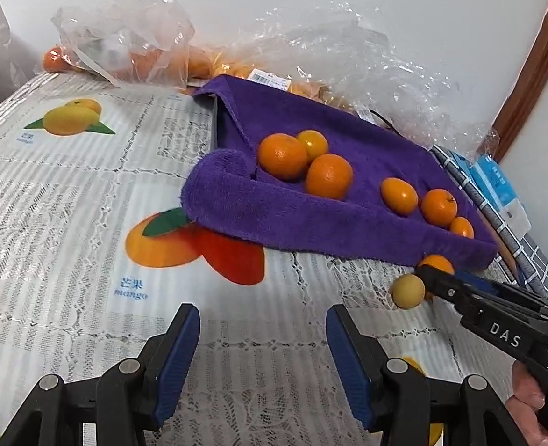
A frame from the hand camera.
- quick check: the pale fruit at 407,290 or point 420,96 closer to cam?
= pale fruit at 407,290
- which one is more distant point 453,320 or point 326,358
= point 453,320
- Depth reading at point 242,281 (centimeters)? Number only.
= 15.5
